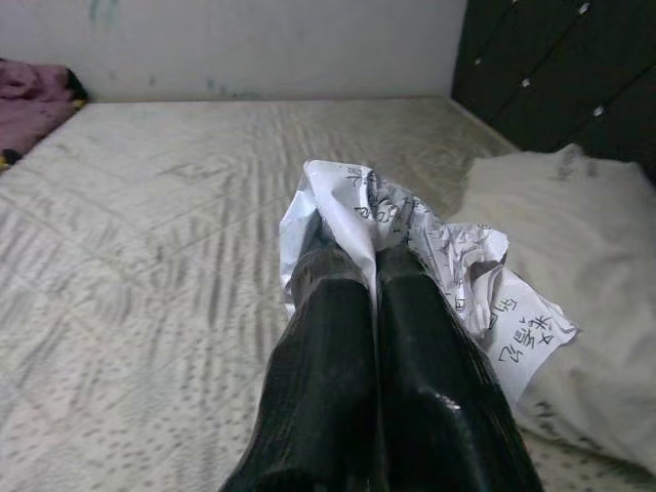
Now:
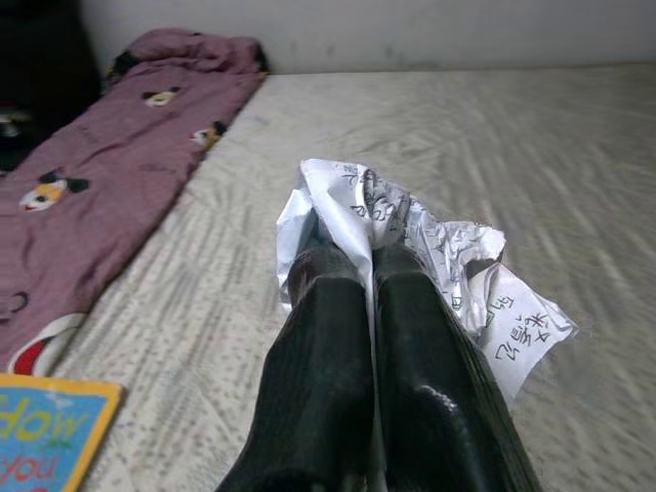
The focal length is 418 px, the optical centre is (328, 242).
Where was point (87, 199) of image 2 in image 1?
out of view
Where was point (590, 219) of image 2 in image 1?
hidden
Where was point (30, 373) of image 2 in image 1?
out of view
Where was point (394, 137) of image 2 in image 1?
[192, 162]
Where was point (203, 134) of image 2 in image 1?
out of view
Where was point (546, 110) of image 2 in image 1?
[338, 135]
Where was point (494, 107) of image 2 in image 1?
[294, 133]
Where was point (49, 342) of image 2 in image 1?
out of view
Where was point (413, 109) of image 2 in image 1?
[221, 135]
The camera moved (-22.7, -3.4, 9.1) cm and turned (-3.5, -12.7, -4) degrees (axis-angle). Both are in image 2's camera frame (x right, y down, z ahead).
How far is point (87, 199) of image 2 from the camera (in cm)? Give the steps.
In image 1: out of view, so can't triangulate
Depth ≈ 77.8 cm
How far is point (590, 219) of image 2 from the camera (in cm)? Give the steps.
In image 1: hidden, so can't triangulate
Depth ≈ 67.5 cm
